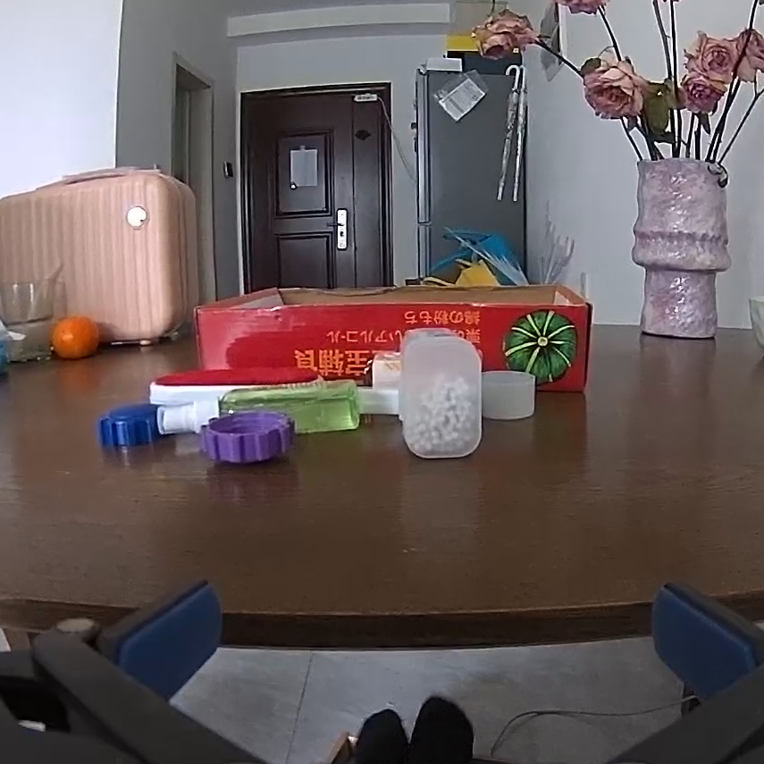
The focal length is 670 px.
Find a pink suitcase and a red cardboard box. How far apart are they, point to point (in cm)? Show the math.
Pink suitcase: pixel (121, 230), depth: about 78.9 cm
Red cardboard box: pixel (524, 327), depth: about 51.7 cm
Gap in the image plane: about 52.5 cm
Depth gap = 78.9 - 51.7 = 27.2 cm
Distance = sqrt(gap in the image plane^2 + depth gap^2) = sqrt(52.5^2 + 27.2^2) = 59.1 cm
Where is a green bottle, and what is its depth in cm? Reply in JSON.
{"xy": [320, 407], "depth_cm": 42.0}
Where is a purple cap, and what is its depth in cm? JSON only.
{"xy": [256, 435], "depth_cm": 35.3}
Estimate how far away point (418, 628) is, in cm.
21.8
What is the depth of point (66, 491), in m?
0.320
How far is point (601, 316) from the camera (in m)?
2.012
